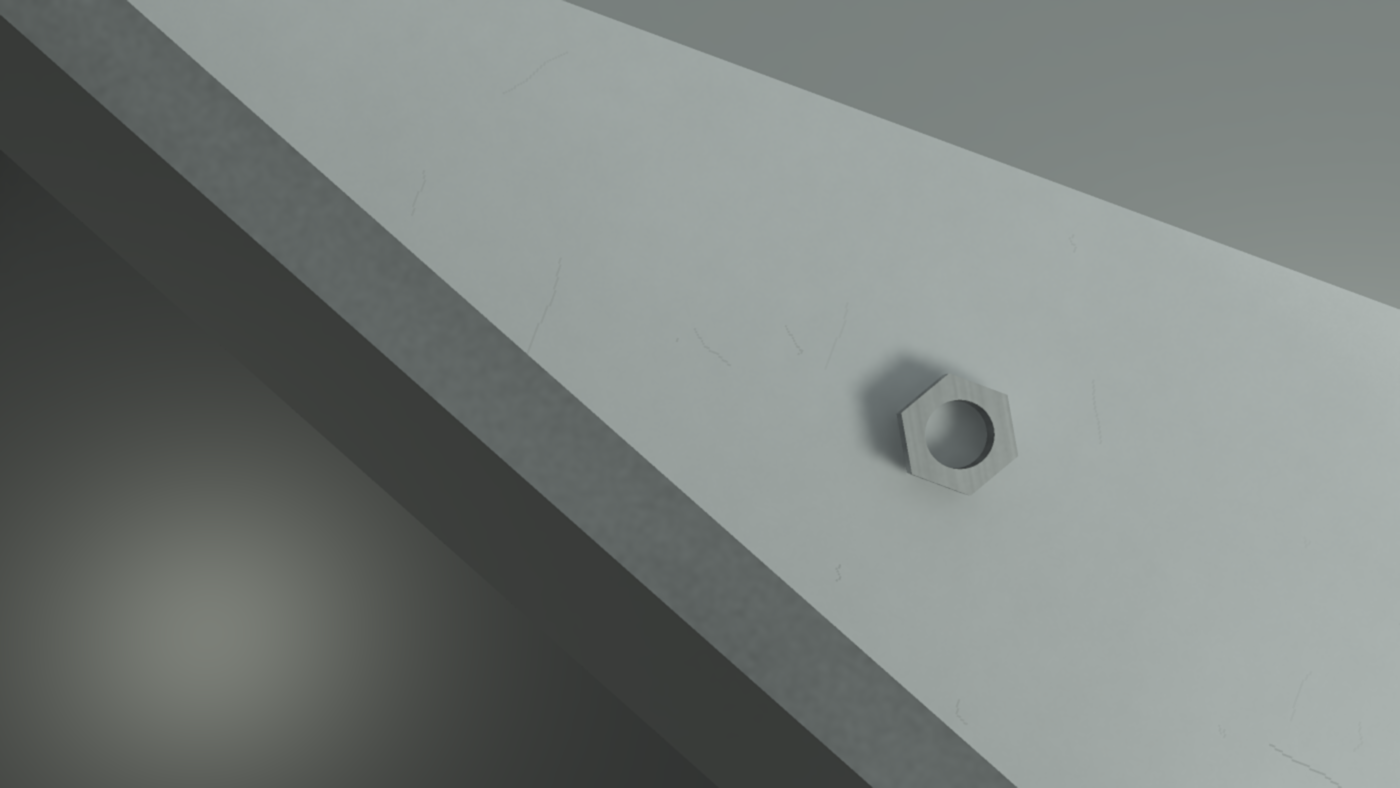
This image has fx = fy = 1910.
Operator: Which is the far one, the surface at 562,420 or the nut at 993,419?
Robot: the nut at 993,419
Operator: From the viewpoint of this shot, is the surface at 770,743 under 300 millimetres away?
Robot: yes
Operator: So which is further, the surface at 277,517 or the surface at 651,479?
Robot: the surface at 277,517
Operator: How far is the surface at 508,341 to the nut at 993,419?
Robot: 73 millimetres
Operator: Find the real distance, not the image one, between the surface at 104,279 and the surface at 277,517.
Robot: 45 millimetres
